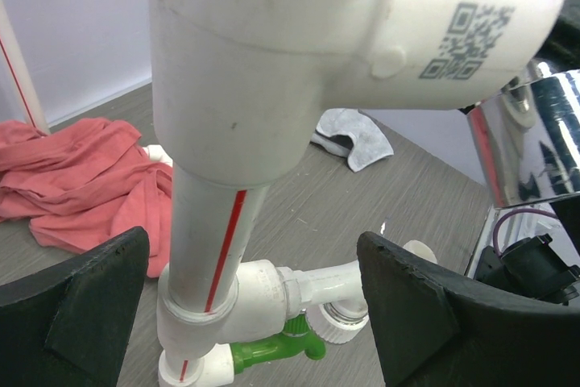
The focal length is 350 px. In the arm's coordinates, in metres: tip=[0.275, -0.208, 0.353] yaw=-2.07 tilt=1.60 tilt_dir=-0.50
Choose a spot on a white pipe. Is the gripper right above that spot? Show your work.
White pipe: at (18, 66)
Spot straight below the gripper: (217, 360)
Gap right in the picture ≈ -0.270 m
Gap up in the picture ≈ 0.314 m
Picture right, in the arm's axes = (cos(yaw), sin(yaw)) = (cos(-2.07), sin(-2.07)) = (-0.479, -0.878)
Picture up, in the arm's axes = (-sin(yaw), cos(yaw)) = (0.878, -0.479)
Move = gap right × picture right + gap up × picture up = -0.270 × (-0.479, -0.878) + 0.314 × (0.878, -0.479) = (0.405, 0.087) m
New position = tip + move = (0.275, -0.208) + (0.405, 0.087) = (0.680, -0.121) m
Distance to move = √(0.405² + 0.087²) = 0.414 m
Lined up (within 0.02 m)? 0.414 ≥ 0.02, so no
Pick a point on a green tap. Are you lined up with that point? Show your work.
Green tap: at (296, 340)
Spot straight below the gripper: (217, 360)
Gap right in the picture ≈ 0.065 m
Gap up in the picture ≈ 0.018 m
Picture right, in the arm's axes = (cos(yaw), sin(yaw)) = (cos(-2.07), sin(-2.07)) = (-0.479, -0.878)
Picture up, in the arm's axes = (-sin(yaw), cos(yaw)) = (0.878, -0.479)
Move = gap right × picture right + gap up × picture up = 0.065 × (-0.479, -0.878) + 0.018 × (0.878, -0.479) = (-0.015, -0.066) m
New position = tip + move = (0.275, -0.208) + (-0.015, -0.066) = (0.260, -0.274) m
Distance to move = √((-0.015)² + (-0.066)²) = 0.068 m
Lined up (within 0.02 m)? 0.068 ≥ 0.02, so no
